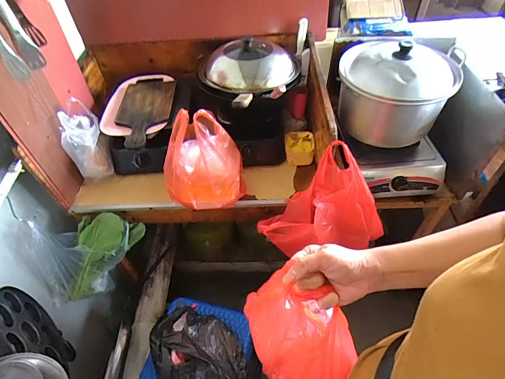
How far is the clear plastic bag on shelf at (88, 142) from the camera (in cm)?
98.5
